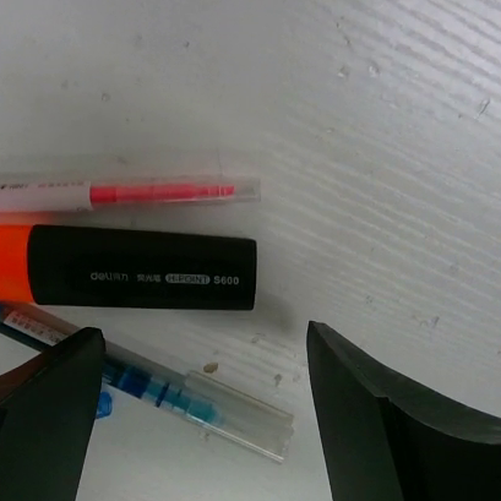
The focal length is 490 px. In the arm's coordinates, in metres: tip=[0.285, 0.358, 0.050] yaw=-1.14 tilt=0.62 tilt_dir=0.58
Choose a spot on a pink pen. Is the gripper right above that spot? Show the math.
Pink pen: at (41, 195)
Where the gripper would land: (213, 313)
Error right in the picture ≈ -0.055 m
Error up in the picture ≈ 0.042 m
Picture right, in the arm's axes = (cos(yaw), sin(yaw)) = (cos(-1.14), sin(-1.14)) = (0.418, -0.909)
Picture up, in the arm's axes = (-sin(yaw), cos(yaw)) = (0.909, 0.418)
Move = error right * picture right + error up * picture up = -0.055 * (0.418, -0.909) + 0.042 * (0.909, 0.418) = (0.015, 0.068) m
Target = tip + move = (0.285, 0.358) + (0.015, 0.068) = (0.300, 0.426) m
Distance to move = sqrt(0.015^2 + 0.068^2) = 0.070 m
Lined up (within 0.02 m)? 0.070 >= 0.02, so no
